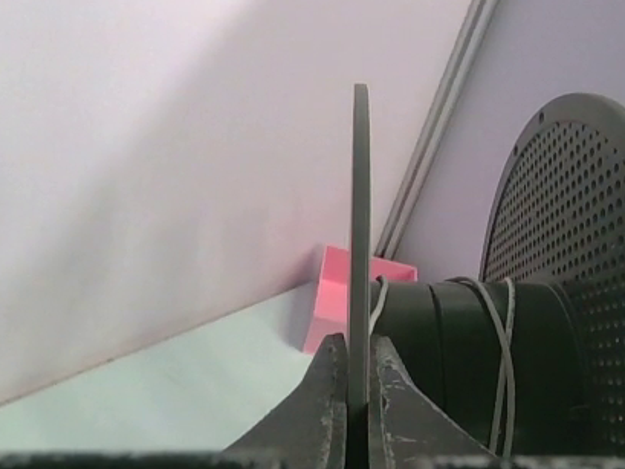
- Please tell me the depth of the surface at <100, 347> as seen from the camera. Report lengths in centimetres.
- Relative to the camera, the surface at <100, 347> sits at a depth of 75.8 centimetres.
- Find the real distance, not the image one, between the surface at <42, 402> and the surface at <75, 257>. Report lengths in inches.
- Going straight from the surface at <42, 402> to the surface at <75, 257> covers 7.4 inches.
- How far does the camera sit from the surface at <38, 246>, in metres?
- From where the picture was taken, the surface at <38, 246> is about 0.611 metres away.
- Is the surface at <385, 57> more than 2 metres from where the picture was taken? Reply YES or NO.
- NO.
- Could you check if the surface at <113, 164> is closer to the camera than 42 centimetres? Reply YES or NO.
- NO.
